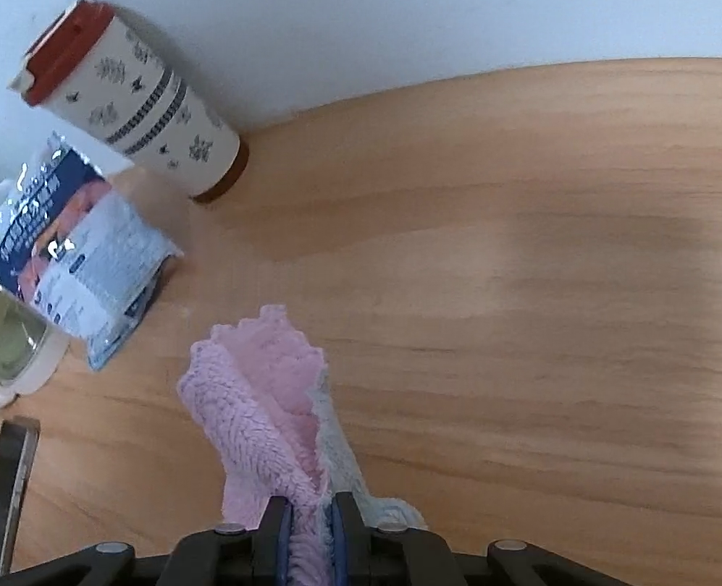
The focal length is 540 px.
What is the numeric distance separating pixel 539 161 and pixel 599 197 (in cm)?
4.2

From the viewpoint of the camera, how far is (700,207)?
215mm

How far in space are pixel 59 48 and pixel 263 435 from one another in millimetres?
291

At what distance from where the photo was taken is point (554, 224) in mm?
252

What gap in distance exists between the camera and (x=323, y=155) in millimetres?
369

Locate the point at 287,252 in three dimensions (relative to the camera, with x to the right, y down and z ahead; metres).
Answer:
(-0.047, -0.027, 0.344)

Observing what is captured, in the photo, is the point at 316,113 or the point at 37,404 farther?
the point at 37,404

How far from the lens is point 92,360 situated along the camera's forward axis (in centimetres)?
40.2

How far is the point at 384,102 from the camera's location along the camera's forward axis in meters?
0.362

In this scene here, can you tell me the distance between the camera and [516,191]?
0.894 ft

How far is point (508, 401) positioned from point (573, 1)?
22.1 centimetres

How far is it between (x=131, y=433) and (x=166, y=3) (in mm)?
308

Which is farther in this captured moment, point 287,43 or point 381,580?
point 287,43

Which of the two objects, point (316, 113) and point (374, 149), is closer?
point (374, 149)

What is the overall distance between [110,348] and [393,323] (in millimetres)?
254

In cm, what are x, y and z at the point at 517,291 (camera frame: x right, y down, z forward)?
(7.4, -0.2, 24.7)

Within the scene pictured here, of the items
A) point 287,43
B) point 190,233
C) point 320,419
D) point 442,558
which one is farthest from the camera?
point 190,233

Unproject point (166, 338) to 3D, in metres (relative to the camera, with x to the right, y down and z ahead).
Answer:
(-0.142, 0.031, 0.373)

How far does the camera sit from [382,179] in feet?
1.077

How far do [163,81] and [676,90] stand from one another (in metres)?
0.323

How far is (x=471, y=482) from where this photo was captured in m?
0.216

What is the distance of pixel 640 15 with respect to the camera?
9.52 inches

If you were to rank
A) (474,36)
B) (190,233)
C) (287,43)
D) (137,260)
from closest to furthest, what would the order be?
(474,36) < (287,43) < (137,260) < (190,233)
